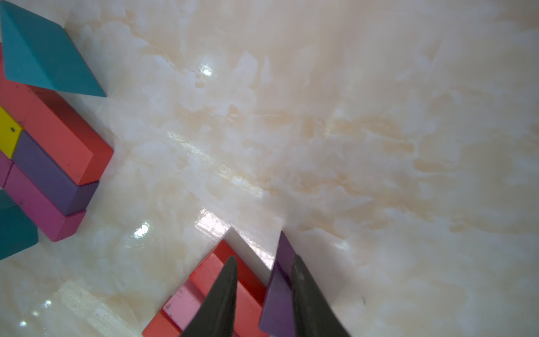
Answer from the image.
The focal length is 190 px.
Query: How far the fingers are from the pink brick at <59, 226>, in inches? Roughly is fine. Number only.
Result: 6
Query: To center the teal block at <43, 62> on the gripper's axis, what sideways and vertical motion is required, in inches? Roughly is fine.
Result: left by 5 / up by 3
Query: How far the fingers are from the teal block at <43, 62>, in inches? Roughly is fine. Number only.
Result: 6
